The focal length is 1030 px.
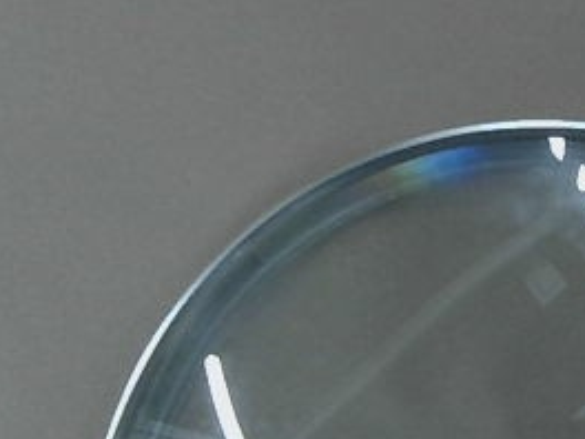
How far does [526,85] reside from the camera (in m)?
0.20

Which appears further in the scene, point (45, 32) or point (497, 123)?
point (45, 32)

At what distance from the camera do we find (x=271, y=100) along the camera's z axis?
0.682 feet

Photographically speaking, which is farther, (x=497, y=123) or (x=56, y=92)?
(x=56, y=92)

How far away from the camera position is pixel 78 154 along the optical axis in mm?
217

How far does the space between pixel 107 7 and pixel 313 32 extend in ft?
0.14

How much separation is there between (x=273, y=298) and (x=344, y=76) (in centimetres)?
4.6

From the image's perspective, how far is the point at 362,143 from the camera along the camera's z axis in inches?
8.00

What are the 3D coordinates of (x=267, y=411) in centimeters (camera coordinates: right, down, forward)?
(-0.5, 3.8, 20.7)

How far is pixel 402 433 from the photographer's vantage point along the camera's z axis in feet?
0.66

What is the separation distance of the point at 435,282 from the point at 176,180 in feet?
0.18

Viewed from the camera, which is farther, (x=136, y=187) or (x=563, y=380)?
(x=136, y=187)

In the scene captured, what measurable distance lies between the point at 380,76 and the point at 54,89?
67 millimetres

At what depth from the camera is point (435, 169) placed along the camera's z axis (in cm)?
20.0

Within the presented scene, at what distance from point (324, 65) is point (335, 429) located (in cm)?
7.2

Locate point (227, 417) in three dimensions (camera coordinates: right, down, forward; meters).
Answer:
(-0.013, 0.039, 0.209)

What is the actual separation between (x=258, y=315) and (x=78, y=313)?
37 mm

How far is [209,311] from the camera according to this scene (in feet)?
0.69

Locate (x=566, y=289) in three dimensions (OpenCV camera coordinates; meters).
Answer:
(0.052, 0.014, 0.194)

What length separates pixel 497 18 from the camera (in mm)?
198

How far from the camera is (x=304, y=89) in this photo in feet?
0.68
